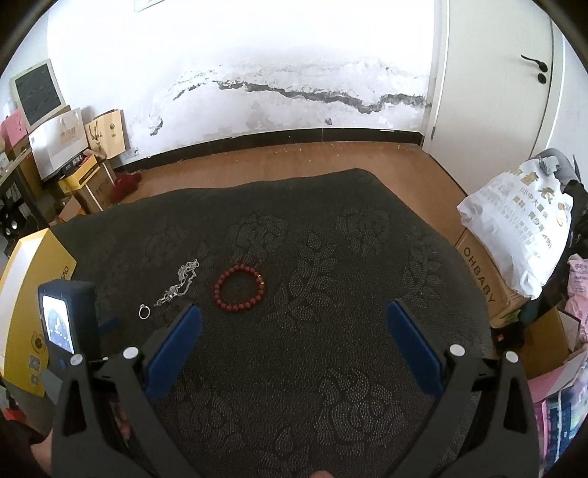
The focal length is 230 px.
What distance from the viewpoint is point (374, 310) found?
24.7cm

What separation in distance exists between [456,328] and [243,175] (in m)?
1.276

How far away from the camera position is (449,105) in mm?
1026

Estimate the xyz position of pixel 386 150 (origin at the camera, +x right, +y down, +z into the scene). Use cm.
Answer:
(64.5, -64.3, 143.0)

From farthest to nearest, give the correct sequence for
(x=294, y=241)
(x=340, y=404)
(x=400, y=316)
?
(x=294, y=241)
(x=340, y=404)
(x=400, y=316)

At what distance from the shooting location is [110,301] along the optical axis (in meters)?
0.256

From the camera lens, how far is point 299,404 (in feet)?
0.596

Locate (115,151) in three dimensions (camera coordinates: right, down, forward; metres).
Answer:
(-1.312, -0.654, 1.156)

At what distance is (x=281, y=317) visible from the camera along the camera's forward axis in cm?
24.7

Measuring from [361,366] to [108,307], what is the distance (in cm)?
36.6

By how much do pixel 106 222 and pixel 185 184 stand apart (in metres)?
0.981

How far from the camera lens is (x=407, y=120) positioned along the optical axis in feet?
4.512

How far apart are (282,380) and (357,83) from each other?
1606 millimetres

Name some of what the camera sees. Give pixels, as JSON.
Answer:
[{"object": "screen", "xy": [57, 322]}, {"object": "ring", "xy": [144, 311]}]

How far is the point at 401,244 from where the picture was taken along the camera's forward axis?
0.310 metres

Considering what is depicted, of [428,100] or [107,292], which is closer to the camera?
[107,292]

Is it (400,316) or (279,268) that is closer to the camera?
(400,316)

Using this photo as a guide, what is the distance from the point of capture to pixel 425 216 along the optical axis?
39.27 inches
